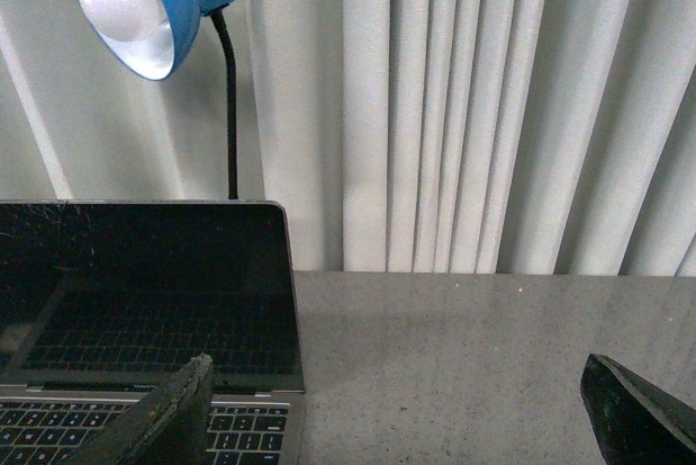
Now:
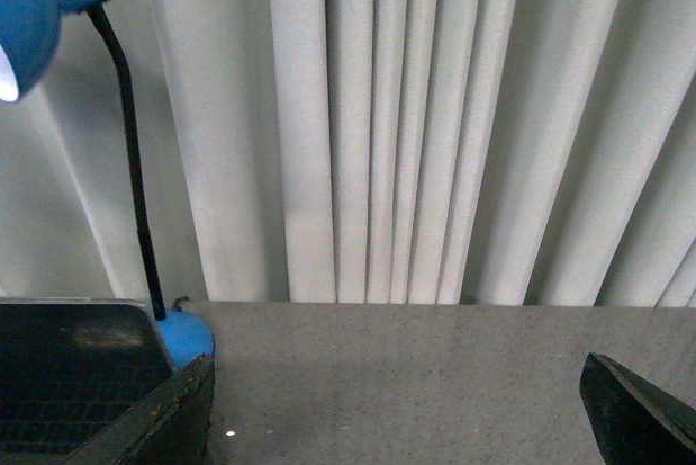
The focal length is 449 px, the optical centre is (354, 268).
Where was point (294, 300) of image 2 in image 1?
[348, 269]
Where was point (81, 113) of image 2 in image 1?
[184, 102]
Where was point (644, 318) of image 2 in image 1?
[665, 284]
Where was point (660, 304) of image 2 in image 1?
[679, 273]
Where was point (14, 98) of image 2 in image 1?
[163, 76]
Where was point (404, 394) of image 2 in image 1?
[453, 338]
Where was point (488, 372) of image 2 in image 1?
[525, 322]
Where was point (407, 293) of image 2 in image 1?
[449, 263]
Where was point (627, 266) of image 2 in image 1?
[647, 237]
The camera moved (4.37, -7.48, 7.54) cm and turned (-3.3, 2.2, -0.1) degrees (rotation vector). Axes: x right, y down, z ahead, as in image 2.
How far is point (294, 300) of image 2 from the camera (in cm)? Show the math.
In image 1: (348, 269)
Lens distortion: small
Without the rotation = (348, 269) rotated by (3.3, -2.2, 0.1) degrees = (331, 243)
Shift in y = 243 − 300 = -57 px
Pixels from centre = 243 − 268 = -25 px
Depth = (focal length × move down − pixels from centre × move ahead) / shift = (449 × (-7.48) − (-25) × 7.54) / (-57) = (-3358.52 − (-188.5)) / (-57) = -3170.02 / (-57) = 55.6 cm
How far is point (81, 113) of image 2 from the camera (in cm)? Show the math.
In image 1: (184, 102)
Lens distortion: small
Without the rotation = (184, 102) rotated by (3.3, -2.2, 0.1) degrees = (160, 69)
Shift in x = 160 − 81 = 79 px
Pixels from centre = 160 − 354 = -194 px
Depth = (focal length × move right − pixels from centre × move ahead) / shift = (449 × 4.37 − (-194) × 7.54) / 79 = (1962.13 − (-1462.76)) / 79 = 3424.89 / 79 = 43.4 cm
